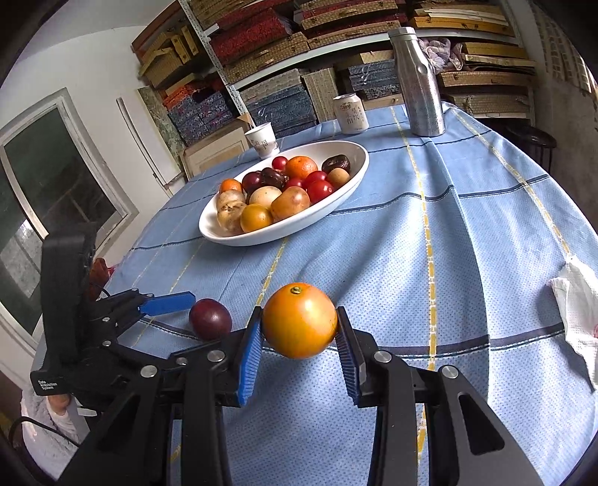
[request] Is the strip of image to the left of the plum at pixel [209, 317] wider than the strip to its right?
[reply] no
[request] If the image is given a quarter turn counterclockwise, would the plum at pixel [209, 317] end up above or below the orange at pixel [299, 320]?
[reply] below
[request] If an editor dragged the two together until they overlapped, respecting occlusion by depth, which of the orange at pixel [299, 320] or the plum at pixel [209, 317] would get covered?
[reply] the plum
